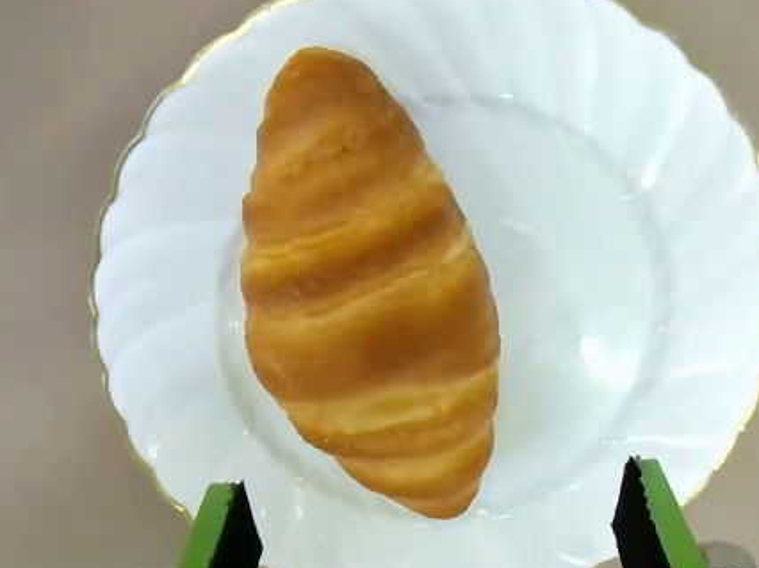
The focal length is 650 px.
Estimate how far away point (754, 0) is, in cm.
16.7
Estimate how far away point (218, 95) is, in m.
0.16
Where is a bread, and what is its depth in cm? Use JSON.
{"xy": [371, 307], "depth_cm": 15.0}
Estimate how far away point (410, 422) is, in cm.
16.1
